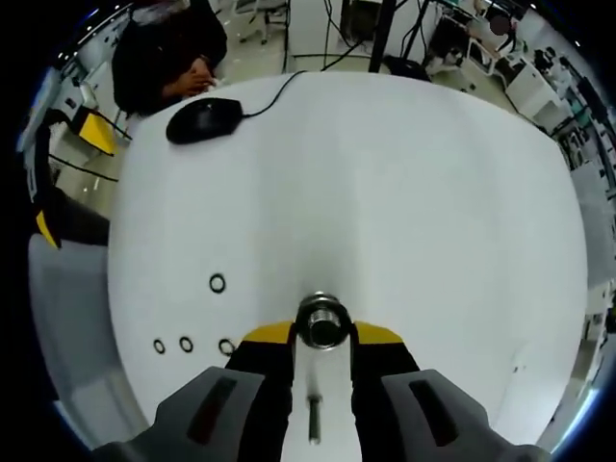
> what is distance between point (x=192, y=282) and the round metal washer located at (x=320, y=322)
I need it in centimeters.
13.8 cm
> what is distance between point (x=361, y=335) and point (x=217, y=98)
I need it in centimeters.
26.9 cm
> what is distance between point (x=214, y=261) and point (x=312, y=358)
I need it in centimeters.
12.5 cm
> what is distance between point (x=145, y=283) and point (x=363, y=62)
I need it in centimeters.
184.9 cm
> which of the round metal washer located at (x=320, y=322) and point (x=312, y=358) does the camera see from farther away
point (x=312, y=358)
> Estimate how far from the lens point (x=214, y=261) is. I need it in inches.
6.8 in
